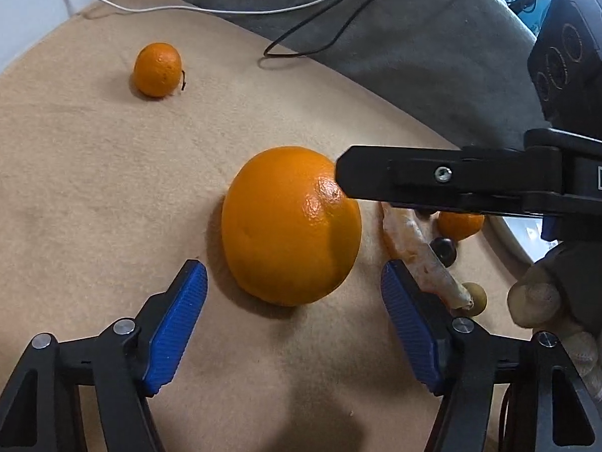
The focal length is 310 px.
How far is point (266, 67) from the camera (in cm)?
27.1
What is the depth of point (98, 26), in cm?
20.1
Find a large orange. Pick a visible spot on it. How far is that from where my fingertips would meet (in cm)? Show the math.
Where the fingertips would meet: at (295, 263), depth ≈ 13.1 cm
Large orange: at (291, 229), depth ≈ 11.4 cm
Ahead = object depth - fingertip depth = 11.4 - 13.1 = -1.7 cm
Right of the fingertips ≈ -0.1 cm
Down from the fingertips ≈ -1.8 cm
Distance = √(ahead² + right² + down²) = √((-1.7)² + (-0.1)² + (-1.8)²) = 2.5 cm
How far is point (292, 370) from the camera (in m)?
0.123
